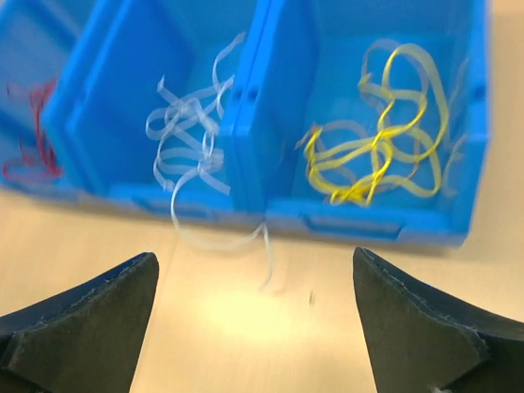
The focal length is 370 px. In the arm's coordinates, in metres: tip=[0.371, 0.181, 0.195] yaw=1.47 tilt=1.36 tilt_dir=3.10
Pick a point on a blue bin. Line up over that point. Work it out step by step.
Blue bin: at (320, 29)
Spot straight below the gripper: (324, 329)
Offset right in the image ≈ 0.029 m
Offset up in the image ≈ 0.273 m
Image right, in the arm's axes = (cos(yaw), sin(yaw)) = (cos(1.47), sin(1.47)) = (0.101, 0.995)
Image up, in the arm's axes = (-sin(yaw), cos(yaw)) = (-0.995, 0.101)
Move = offset right * image right + offset up * image up = 0.029 * (0.101, 0.995) + 0.273 * (-0.995, 0.101) = (-0.269, 0.056) m
New position = tip + move = (0.371, 0.181) + (-0.269, 0.056) = (0.102, 0.237) m
Distance to move = sqrt((-0.269)^2 + 0.056^2) = 0.275 m
Lined up already (within 0.02 m)? 0.275 >= 0.02, so no
